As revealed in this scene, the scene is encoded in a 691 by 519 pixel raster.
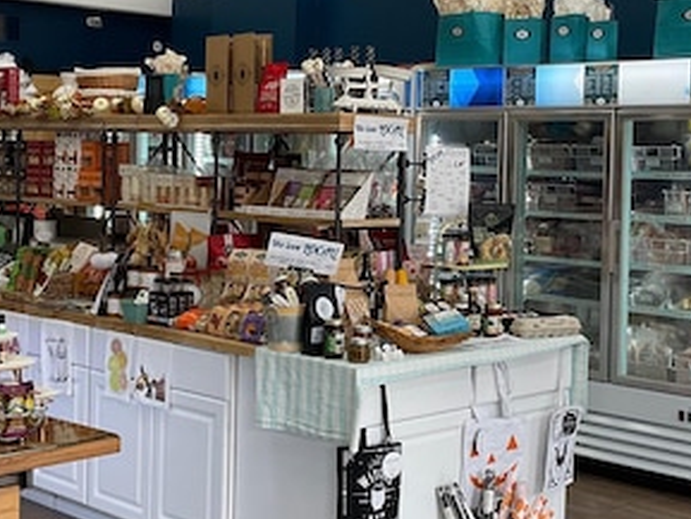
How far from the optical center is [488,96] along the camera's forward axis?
22.6 feet

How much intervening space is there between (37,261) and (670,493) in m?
3.32

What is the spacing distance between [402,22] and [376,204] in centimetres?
355

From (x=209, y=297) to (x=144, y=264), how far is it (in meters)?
0.48

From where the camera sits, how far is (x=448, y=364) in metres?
4.53

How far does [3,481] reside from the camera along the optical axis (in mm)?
3212

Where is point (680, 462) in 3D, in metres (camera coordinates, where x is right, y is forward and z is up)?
(1.65, 6.18, -1.00)

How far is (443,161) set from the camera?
5.01 m

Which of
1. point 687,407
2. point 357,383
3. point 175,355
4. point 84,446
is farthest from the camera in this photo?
point 687,407

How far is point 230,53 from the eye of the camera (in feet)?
17.2

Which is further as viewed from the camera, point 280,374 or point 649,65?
point 649,65

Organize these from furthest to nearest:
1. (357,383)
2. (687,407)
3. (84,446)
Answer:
(687,407)
(357,383)
(84,446)

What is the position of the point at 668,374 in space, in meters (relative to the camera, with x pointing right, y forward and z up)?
(1.62, 6.31, -0.58)

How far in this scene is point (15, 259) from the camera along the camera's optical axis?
6.34 m

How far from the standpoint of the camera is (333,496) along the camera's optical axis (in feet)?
14.5

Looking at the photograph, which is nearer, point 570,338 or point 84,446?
point 84,446

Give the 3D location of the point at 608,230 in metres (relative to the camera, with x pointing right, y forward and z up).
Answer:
(1.33, 6.31, 0.15)

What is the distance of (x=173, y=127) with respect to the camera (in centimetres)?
543

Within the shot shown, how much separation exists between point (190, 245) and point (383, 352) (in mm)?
1410

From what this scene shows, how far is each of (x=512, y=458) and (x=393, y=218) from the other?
3.43 ft

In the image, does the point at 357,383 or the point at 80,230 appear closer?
the point at 357,383

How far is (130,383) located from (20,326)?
900mm

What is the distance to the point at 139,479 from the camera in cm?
520
